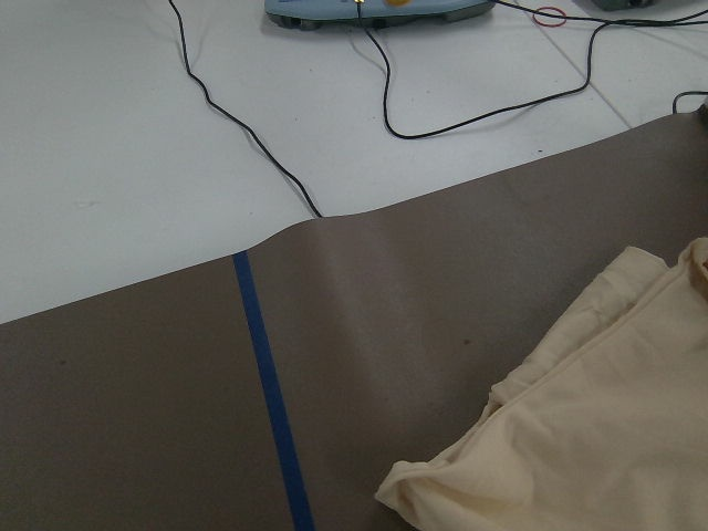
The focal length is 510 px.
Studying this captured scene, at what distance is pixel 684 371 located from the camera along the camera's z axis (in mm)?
286

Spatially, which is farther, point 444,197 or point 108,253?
point 108,253

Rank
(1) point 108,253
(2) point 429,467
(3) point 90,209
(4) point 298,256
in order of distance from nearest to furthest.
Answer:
1. (2) point 429,467
2. (4) point 298,256
3. (1) point 108,253
4. (3) point 90,209

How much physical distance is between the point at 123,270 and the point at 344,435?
0.307 m

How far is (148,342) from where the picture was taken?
329 mm

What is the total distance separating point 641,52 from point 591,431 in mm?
517

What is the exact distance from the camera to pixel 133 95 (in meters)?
0.628

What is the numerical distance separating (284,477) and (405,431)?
0.070 m

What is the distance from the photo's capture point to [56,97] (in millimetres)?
638

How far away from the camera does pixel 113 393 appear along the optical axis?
1.025ft

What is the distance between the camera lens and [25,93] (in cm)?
64.8

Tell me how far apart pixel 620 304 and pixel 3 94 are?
73.8 centimetres

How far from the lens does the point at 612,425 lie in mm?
272

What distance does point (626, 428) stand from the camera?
27.2 cm

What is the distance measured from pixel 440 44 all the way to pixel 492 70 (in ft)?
0.254

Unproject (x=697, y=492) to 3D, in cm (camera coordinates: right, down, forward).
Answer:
(17.3, 11.3, 25.7)

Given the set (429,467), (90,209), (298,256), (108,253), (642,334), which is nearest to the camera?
(429,467)

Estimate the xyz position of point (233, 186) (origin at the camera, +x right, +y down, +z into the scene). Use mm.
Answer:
(-125, -86, 536)

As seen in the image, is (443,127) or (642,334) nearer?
(642,334)

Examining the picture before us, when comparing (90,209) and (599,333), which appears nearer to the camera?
(599,333)

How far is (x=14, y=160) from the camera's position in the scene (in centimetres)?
58.3

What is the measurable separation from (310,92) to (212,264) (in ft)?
1.067

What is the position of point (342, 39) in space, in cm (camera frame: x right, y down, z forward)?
(-1.6, -29.2, 65.4)
